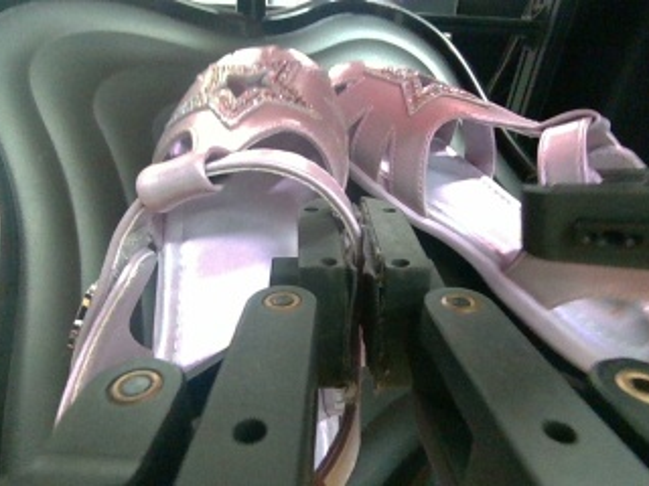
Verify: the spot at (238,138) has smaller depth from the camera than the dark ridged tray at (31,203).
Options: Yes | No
Yes
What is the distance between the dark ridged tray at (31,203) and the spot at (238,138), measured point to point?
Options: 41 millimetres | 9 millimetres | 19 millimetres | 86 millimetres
86 millimetres
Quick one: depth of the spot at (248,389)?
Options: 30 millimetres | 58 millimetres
58 millimetres
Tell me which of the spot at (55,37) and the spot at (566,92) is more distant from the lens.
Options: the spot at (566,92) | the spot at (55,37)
the spot at (566,92)
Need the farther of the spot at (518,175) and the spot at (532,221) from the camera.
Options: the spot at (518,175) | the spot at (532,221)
the spot at (518,175)
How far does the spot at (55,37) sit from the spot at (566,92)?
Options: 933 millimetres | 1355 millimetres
1355 millimetres
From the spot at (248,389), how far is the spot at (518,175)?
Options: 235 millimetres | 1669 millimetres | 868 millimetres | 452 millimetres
235 millimetres
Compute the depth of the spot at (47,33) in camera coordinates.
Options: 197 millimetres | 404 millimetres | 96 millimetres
197 millimetres
